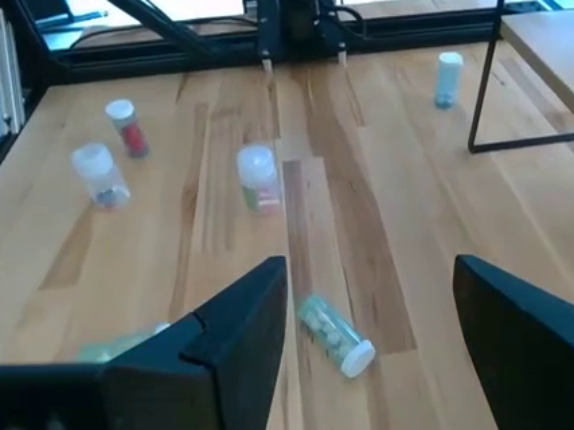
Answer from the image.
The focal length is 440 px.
In the gripper's frame, where vertically is the white cap at [359, 358] compared with the gripper's line of pointing? Answer: The TCP, moving up or down in the tool frame to center on the white cap at [359, 358], needs to go 0.150 m down.
Estimate how much forward motion is left before the fingertips draw level with the white cap at [359, 358]. Answer: Moving straight along its axis, the tool tip reaches the level of the white cap at [359, 358] after 0.144 m.
